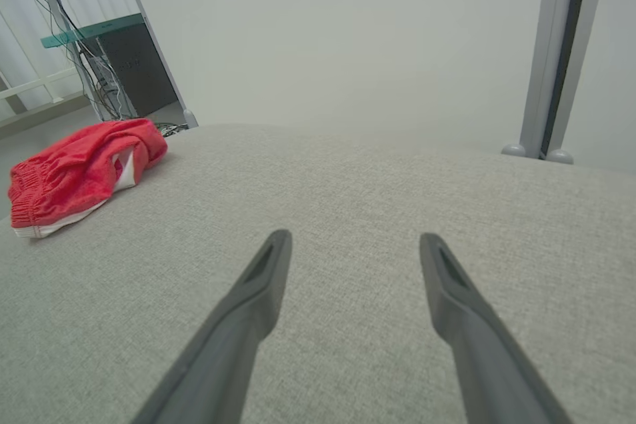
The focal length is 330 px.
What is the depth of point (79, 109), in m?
2.110
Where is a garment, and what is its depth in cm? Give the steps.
Position in the image: (78, 174)
Edges: (10, 213), (159, 130)
Size in pixels = sqrt((159 - 10)^2 + (213 - 130)^2) = 171 px
Physical size: about 15.6 cm
Distance from the camera = focal length * physical size / size in pixels = 330 * 15.6 / 171 = 30.1 cm
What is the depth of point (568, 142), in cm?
51.4
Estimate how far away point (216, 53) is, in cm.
82.6
